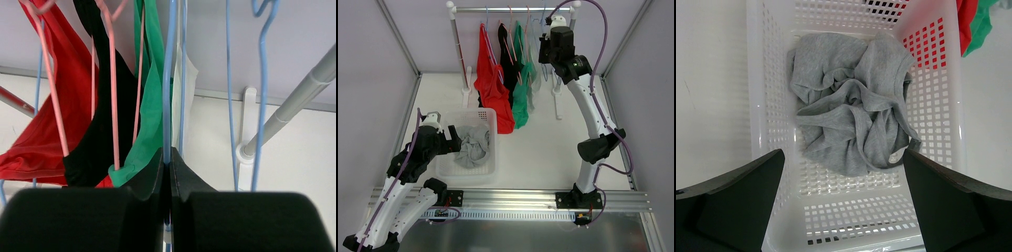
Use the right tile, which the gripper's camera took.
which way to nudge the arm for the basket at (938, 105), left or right right
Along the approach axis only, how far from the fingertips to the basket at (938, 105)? 0.133 metres
